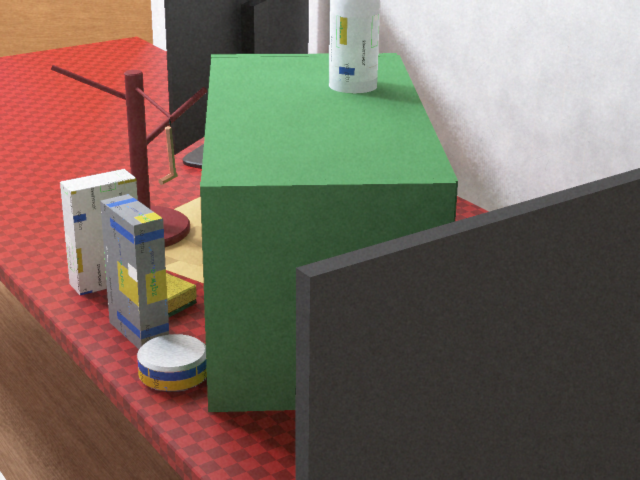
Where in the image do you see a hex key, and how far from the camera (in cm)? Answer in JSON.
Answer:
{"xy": [170, 157], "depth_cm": 152.5}

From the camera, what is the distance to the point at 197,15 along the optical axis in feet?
5.896

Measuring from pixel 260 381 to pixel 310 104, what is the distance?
0.370 m

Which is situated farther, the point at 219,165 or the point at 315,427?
the point at 219,165

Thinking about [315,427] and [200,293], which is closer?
[315,427]

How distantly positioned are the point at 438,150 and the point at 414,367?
372 millimetres

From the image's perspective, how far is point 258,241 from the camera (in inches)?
47.61

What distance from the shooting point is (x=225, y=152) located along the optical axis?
1.272m

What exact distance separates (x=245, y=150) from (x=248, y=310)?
0.183 metres

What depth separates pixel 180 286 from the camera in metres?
1.520

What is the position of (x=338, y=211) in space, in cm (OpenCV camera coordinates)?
(2.0, -3.0, 120.0)

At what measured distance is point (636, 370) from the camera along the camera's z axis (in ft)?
3.900

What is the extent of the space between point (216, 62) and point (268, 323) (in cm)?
49.8

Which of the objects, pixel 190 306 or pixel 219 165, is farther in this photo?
pixel 190 306

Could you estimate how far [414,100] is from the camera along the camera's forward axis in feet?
4.762

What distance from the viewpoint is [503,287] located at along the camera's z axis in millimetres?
1016

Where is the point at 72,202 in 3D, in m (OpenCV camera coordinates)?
(-0.329, -0.050, 1.494)

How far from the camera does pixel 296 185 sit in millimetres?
1185
